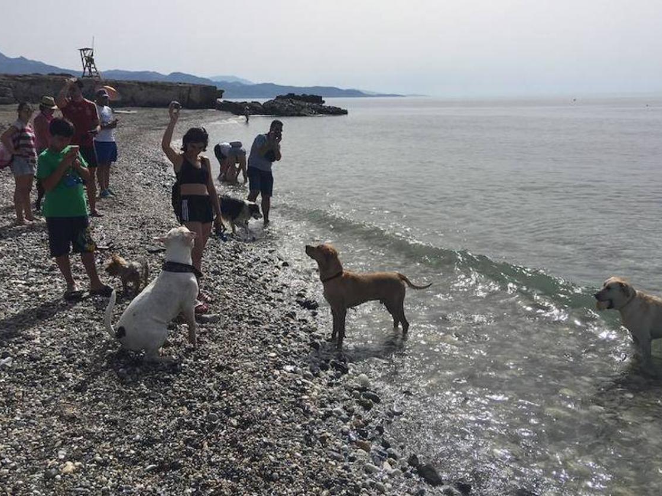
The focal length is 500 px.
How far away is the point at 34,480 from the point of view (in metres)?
3.49

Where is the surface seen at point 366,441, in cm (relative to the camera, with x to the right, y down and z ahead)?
(34, 187, 485)

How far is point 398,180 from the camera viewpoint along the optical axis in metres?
22.1

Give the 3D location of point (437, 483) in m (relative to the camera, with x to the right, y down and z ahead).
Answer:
(0.95, 2.11, 4.50)

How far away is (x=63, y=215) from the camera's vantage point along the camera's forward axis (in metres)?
6.26

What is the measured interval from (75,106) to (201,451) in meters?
7.82

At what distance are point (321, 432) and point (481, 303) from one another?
4761 mm

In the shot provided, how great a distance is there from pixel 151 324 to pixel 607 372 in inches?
221

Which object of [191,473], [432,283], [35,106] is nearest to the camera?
[191,473]

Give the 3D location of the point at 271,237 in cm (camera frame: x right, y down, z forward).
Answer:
(-153, -26, 1274)

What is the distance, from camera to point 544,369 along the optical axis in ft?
21.3

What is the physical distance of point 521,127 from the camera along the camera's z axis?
2276 inches

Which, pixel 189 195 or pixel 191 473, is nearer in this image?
pixel 191 473

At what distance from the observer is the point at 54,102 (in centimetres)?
937

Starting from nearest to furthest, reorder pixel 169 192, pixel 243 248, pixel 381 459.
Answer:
pixel 381 459 → pixel 243 248 → pixel 169 192

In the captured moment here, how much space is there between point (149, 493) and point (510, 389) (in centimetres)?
425

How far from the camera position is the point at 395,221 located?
1452 centimetres

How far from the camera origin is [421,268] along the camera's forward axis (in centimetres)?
1047

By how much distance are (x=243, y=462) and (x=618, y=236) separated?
1203 cm

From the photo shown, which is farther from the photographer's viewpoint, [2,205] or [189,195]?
[2,205]

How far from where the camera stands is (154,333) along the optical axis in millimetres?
5160

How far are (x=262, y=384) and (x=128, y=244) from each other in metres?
5.18

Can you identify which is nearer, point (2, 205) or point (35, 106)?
point (2, 205)
